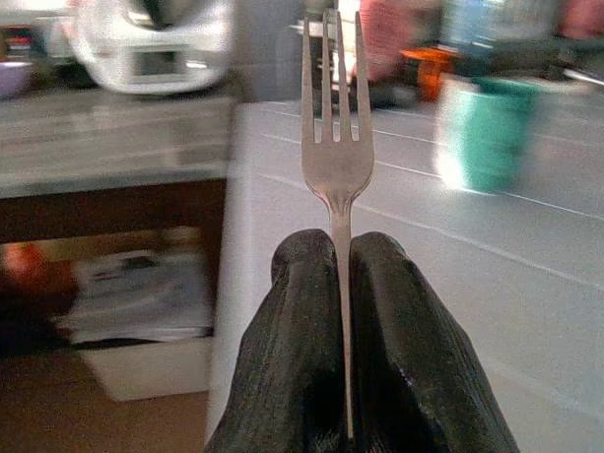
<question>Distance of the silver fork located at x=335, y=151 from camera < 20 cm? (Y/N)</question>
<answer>Y</answer>
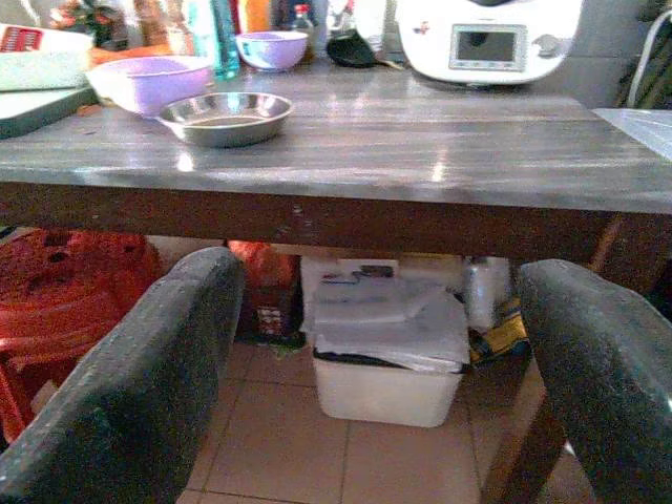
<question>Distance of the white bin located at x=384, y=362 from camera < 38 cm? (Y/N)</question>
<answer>N</answer>
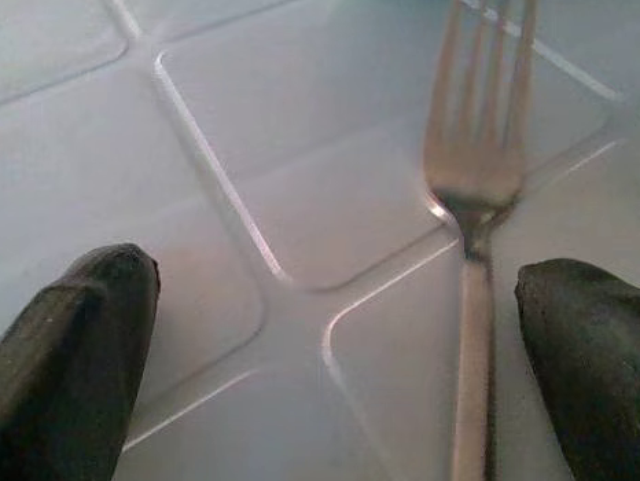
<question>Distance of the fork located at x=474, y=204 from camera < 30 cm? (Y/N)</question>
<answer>Y</answer>
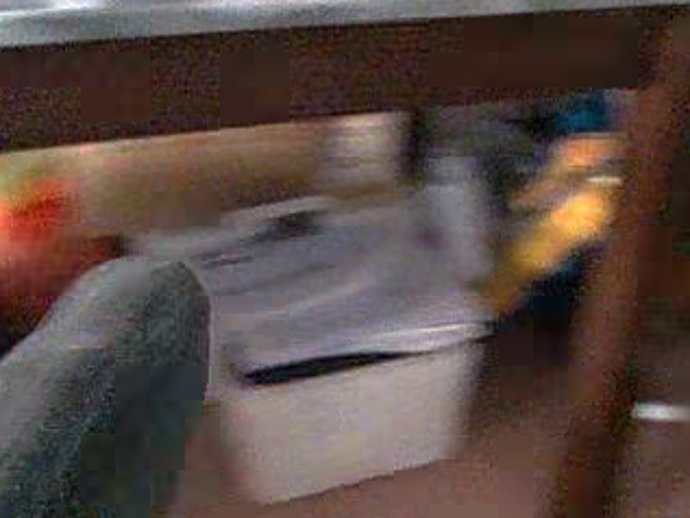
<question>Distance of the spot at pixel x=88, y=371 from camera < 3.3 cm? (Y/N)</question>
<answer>N</answer>
